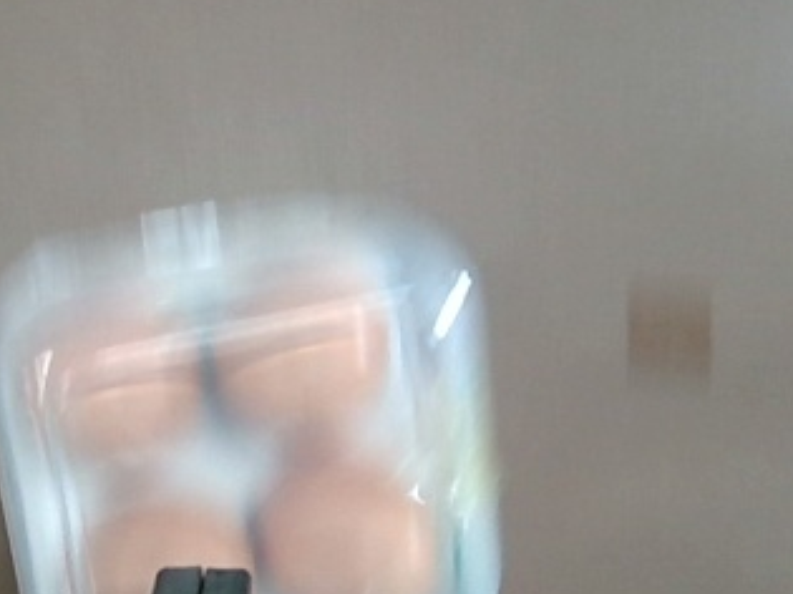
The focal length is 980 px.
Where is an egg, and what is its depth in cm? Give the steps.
Position in the image: (348, 542)
Edge pixels: (260, 548), (436, 548)
Size in the image = 436 - 260 = 176 px
Actual size ≈ 4.3 cm
Distance = focal length × actual size / size in the image = 980 × 4.3 / 176 = 23.9 cm
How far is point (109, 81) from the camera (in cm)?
26.6
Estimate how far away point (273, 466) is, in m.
0.240
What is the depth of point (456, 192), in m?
0.286
